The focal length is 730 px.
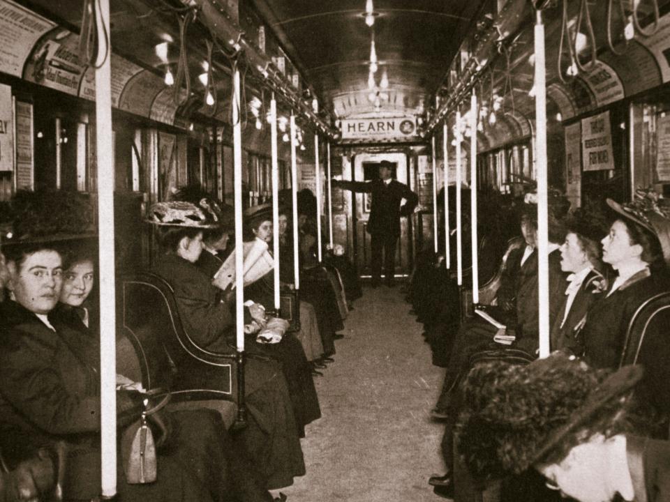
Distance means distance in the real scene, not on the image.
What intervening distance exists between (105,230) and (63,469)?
0.73 m

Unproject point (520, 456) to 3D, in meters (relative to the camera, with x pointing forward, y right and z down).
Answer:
(1.58, 0.40, 0.45)

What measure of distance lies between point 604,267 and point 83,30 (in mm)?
2719

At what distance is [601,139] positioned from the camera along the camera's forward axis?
6.56 metres

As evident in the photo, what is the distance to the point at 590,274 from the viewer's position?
3.64 m

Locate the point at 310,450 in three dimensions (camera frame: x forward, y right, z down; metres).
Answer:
(4.30, -0.15, 1.17)

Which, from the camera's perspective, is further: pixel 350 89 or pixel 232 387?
pixel 350 89

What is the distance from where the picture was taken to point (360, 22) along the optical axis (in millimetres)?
6805

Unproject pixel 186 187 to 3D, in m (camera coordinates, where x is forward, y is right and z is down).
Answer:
(4.88, -0.99, -0.43)

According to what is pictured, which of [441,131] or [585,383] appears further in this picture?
[441,131]

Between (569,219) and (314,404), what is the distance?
2.00m

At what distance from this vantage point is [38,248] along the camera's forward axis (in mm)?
2730

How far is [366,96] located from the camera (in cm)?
1153

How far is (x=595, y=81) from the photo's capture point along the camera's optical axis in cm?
642

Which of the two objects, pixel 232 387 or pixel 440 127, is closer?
pixel 232 387

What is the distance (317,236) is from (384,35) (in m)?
2.87

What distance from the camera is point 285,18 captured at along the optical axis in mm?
6672

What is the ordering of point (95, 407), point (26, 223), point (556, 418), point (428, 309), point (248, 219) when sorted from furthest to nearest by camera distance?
1. point (428, 309)
2. point (248, 219)
3. point (26, 223)
4. point (95, 407)
5. point (556, 418)

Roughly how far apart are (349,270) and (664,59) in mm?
5871

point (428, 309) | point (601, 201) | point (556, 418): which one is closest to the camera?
point (556, 418)

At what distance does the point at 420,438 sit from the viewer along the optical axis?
447 centimetres

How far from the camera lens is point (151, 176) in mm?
6473

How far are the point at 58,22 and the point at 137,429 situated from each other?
2909 mm
